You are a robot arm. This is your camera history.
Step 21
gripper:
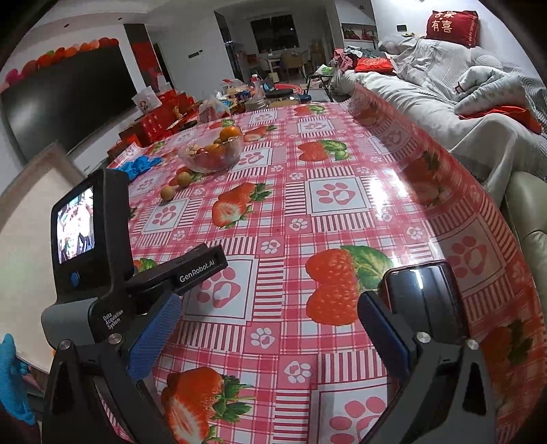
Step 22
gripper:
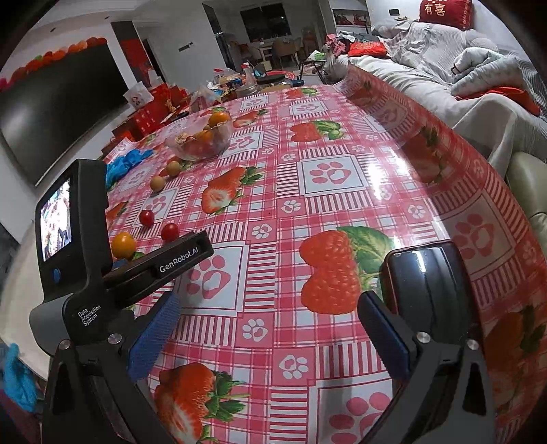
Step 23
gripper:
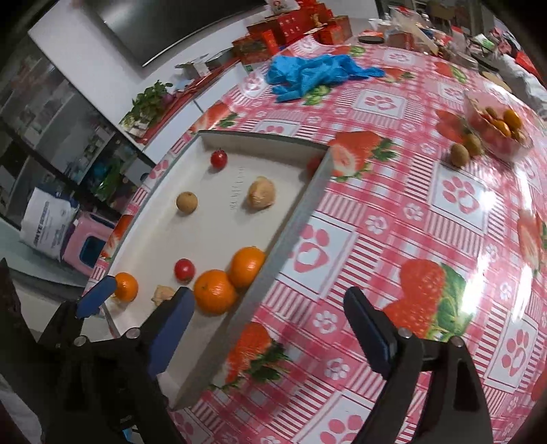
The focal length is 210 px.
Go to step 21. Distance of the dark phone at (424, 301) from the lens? Approx. 129 mm
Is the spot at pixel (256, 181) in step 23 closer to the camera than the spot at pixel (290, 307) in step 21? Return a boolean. False
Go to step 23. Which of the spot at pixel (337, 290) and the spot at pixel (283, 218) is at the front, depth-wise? The spot at pixel (337, 290)
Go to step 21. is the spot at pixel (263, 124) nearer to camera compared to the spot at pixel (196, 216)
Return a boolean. False
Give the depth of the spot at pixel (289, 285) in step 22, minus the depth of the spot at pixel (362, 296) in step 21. 60 mm
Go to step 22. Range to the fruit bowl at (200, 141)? Approx. 293 mm
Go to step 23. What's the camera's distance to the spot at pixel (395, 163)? Approx. 185 mm
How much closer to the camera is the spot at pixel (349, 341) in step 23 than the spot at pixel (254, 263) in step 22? 45 mm
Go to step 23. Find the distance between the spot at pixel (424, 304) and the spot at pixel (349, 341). Approx. 67 mm
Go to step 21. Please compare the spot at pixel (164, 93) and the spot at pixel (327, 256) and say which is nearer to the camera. The spot at pixel (327, 256)
